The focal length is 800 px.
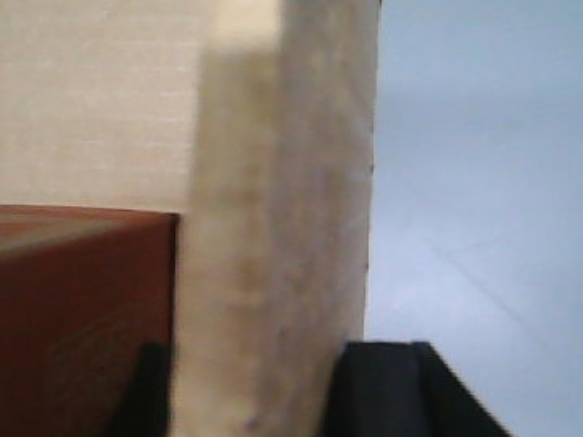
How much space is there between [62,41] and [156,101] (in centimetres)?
3.5

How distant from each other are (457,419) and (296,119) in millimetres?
41

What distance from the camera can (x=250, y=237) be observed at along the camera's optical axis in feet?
0.238

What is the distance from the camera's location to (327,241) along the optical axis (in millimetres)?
112

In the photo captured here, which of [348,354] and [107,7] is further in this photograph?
[107,7]

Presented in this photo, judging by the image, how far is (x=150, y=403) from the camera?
0.337 ft

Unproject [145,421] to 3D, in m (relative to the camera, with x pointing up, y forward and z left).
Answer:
(-0.024, 0.099, 0.018)

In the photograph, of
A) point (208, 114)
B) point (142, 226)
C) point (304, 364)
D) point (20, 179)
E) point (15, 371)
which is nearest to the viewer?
point (208, 114)

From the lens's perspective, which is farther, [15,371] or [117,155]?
[117,155]

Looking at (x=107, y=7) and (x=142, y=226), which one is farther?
(x=107, y=7)

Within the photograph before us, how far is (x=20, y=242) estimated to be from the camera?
119 mm

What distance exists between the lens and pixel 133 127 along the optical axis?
255 mm

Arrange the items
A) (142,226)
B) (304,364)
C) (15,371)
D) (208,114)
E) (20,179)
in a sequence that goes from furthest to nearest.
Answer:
(20,179)
(142,226)
(15,371)
(304,364)
(208,114)

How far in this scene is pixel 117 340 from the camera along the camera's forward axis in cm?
18.2

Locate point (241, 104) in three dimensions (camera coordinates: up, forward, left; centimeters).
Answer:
(1.0, 7.0, 0.4)

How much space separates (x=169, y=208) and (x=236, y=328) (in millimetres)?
192

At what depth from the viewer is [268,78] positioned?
7.0cm

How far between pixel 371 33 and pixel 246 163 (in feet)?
0.331

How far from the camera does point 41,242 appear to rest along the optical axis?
12.2 centimetres

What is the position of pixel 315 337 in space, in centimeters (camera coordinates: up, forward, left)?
(-1.5, 10.1, -0.3)

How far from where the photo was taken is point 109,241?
0.545 ft

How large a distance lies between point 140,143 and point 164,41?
0.034 meters

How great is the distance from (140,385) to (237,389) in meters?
0.038
